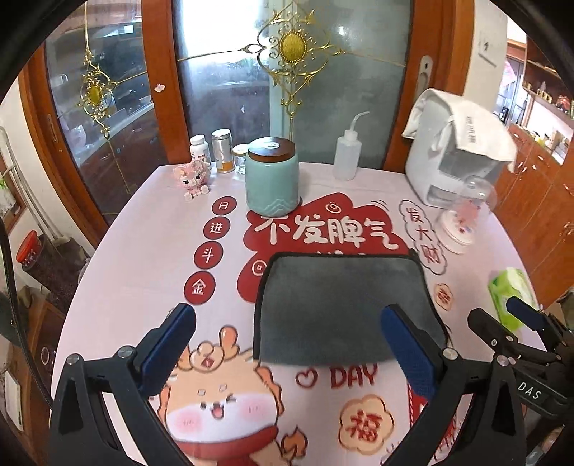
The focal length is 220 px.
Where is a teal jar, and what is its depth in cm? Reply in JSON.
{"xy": [272, 162], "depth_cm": 36.0}
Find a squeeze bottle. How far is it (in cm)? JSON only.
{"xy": [347, 151], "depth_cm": 48.8}
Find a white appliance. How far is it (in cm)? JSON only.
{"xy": [459, 141], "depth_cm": 30.5}
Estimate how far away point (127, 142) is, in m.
0.598
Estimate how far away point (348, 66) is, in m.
0.408
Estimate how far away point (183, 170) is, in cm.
43.8
